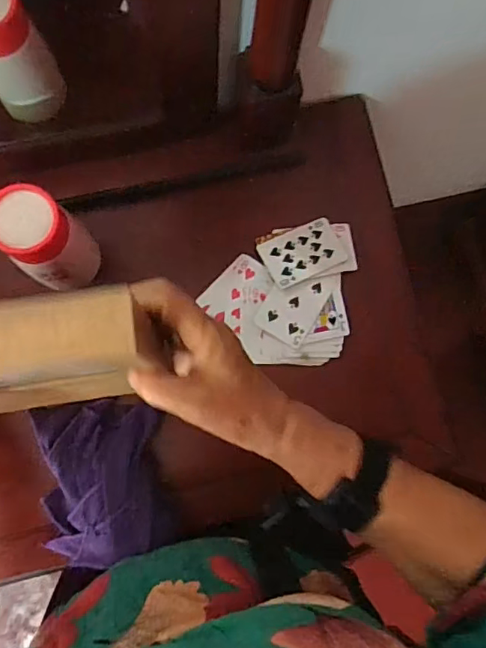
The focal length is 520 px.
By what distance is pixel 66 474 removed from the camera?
503mm

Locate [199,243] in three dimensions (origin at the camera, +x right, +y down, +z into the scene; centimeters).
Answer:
(-5.0, -9.3, 59.5)

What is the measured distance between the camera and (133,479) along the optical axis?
49.7 centimetres

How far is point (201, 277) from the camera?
60.5cm

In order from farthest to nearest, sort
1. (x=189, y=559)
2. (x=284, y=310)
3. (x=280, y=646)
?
(x=284, y=310) > (x=189, y=559) > (x=280, y=646)

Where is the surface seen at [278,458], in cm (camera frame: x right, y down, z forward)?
(2.4, 9.2, 36.4)

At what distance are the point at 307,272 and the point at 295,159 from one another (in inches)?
4.87

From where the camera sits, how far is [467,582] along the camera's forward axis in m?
0.343

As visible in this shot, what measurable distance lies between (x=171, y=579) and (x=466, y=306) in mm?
886

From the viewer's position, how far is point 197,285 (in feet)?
1.996

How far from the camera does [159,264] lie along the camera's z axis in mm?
601

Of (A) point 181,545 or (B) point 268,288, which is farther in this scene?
(B) point 268,288

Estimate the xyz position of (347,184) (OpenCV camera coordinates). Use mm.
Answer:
(118, -157, 585)

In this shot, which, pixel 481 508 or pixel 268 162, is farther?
pixel 268 162

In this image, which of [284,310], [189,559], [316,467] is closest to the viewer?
[316,467]

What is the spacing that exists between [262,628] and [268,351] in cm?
30.3

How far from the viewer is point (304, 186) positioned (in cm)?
57.2

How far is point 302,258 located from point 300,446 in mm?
258

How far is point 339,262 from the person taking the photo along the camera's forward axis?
0.566 metres

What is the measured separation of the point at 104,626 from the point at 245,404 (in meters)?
0.203

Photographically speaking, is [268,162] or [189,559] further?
[268,162]

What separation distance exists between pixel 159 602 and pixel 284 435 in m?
0.163

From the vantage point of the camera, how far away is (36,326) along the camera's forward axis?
0.254 meters
